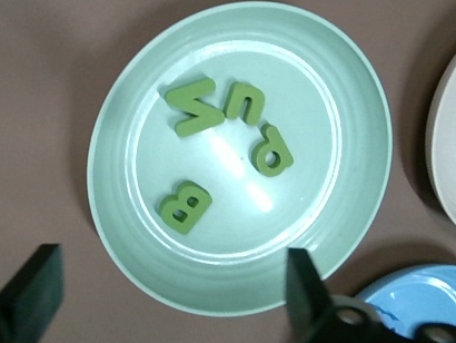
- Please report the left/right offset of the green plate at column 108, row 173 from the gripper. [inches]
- Estimate: 1.7 in left.
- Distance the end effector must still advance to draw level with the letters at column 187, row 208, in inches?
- 4.2 in or so.
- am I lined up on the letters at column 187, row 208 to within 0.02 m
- Yes
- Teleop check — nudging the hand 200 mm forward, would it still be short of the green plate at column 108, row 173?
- No
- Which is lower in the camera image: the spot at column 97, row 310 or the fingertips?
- In the camera image, the spot at column 97, row 310 appears lower than the fingertips.
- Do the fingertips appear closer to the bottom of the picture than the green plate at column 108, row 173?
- Yes.
